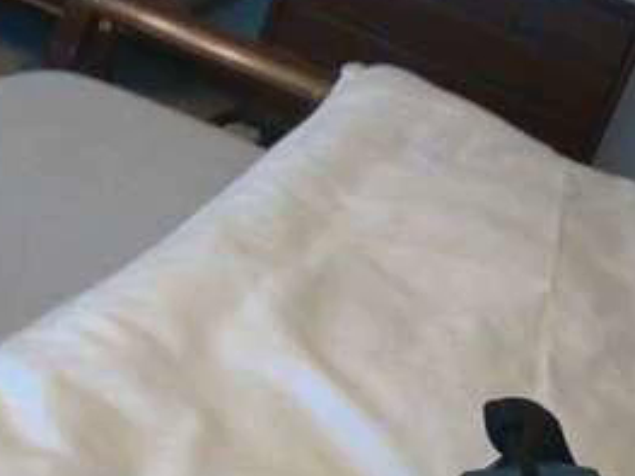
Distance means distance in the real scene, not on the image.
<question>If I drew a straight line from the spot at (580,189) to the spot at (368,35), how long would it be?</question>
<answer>186 cm</answer>
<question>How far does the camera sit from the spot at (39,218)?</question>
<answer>108 cm</answer>
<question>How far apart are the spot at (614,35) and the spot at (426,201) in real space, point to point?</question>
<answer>214 cm</answer>
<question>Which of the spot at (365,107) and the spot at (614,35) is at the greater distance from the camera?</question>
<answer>the spot at (614,35)</answer>
